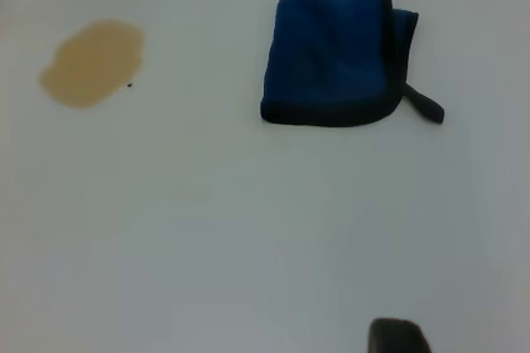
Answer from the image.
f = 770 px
**Question:** If I want a cropped picture showing the stain without the rag, should I cut from the left or right side?
**Answer:** right

**Question:** If a cloth were dragged sideways across the view toward the left, which would be the final one it met, the stain or the rag?
**Answer:** the stain

